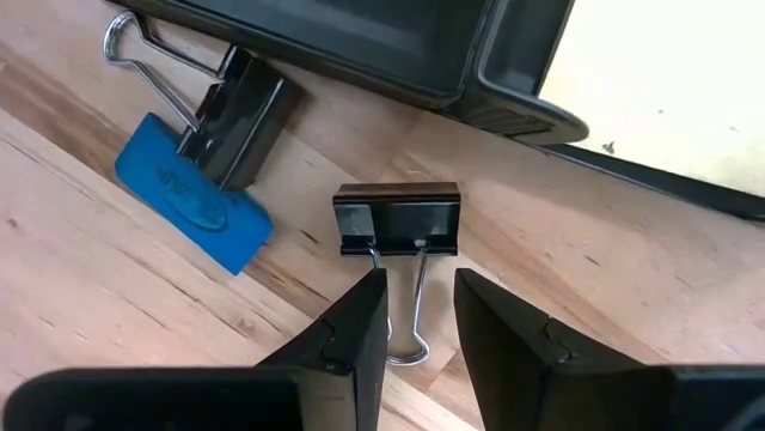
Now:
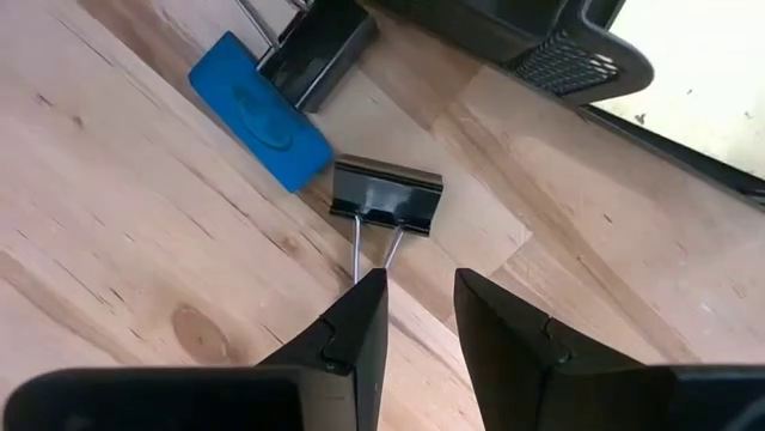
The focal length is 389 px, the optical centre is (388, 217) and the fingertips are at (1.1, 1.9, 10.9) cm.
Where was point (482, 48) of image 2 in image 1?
[412, 99]
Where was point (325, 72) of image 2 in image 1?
[248, 142]
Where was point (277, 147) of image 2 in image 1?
[213, 229]
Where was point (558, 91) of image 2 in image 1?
[506, 133]
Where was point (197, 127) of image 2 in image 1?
[133, 214]
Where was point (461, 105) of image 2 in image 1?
[408, 157]
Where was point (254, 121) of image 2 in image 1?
[184, 204]
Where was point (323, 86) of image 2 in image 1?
[249, 157]
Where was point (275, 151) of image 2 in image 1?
[211, 233]
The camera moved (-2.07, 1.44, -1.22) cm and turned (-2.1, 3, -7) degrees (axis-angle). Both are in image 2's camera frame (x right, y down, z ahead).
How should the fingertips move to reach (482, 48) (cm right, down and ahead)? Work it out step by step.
In image 1: (412, 99)
Lens distortion: small
With the camera's turn undone = (412, 99) rotated by (2.1, -3, 7) degrees = (407, 86)
Disparity in x = 407 - 482 = -75 px
Pixels from centre = 407 - 388 = 19 px
Depth = (focal length * move right - pixels from centre * move ahead) / disparity = (389 * (-2.07) - 19 * (-1.22)) / (-75) = (-805.23 - (-23.18)) / (-75) = -782.05 / (-75) = 10.4 cm
Right of the camera = (x - centre x) * depth / focal length = (482 - 388) * 10.4 / 389 = 2.5 cm
Down from the camera = (y - centre y) * depth / focal length = (48 - 217) * 10.4 / 389 = -4.5 cm
Offset = (right, down, depth) - fingertips = (2.5, -4.5, 10.4) - (1.1, 1.9, 10.9) = (1.4, -6.4, -0.5) cm
Between the fingers? no
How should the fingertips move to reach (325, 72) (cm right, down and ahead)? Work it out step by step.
In image 1: (248, 142)
Lens distortion: small
With the camera's turn undone = (248, 142) rotated by (2.1, -3, 7) degrees = (235, 107)
Disparity in x = 235 - 325 = -90 px
Pixels from centre = 235 - 388 = -153 px
Depth = (focal length * move right - pixels from centre * move ahead) / disparity = (389 * (-2.07) - (-153) * (-1.22)) / (-90) = (-805.23 - 186.66) / (-90) = -991.89 / (-90) = 11.0 cm
Right of the camera = (x - centre x) * depth / focal length = (325 - 388) * 11.0 / 389 = -1.8 cm
Down from the camera = (y - centre y) * depth / focal length = (72 - 217) * 11.0 / 389 = -4.1 cm
Offset = (right, down, depth) - fingertips = (-1.8, -4.1, 11.0) - (1.1, 1.9, 10.9) = (-2.9, -6.0, 0.1) cm
Between the fingers? no
